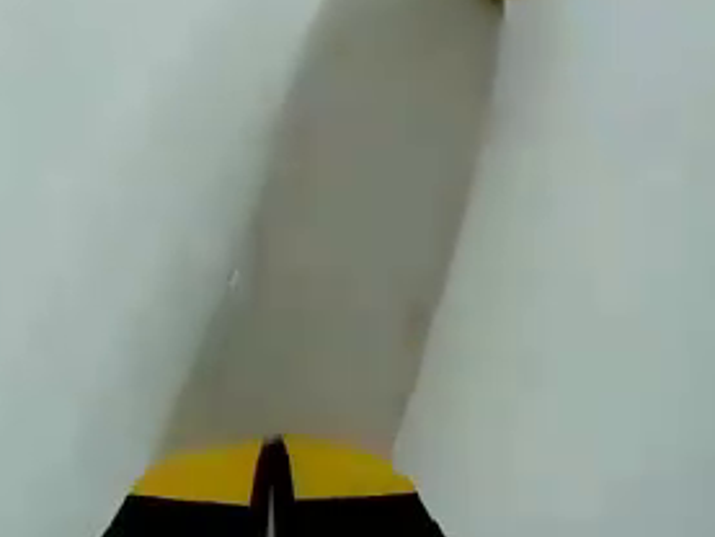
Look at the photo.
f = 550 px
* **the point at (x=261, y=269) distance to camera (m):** 0.154
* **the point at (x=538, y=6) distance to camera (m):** 0.189
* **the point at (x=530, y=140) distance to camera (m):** 0.178
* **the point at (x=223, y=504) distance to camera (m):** 0.082
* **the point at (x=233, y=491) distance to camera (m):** 0.086
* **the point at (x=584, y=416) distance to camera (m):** 0.171
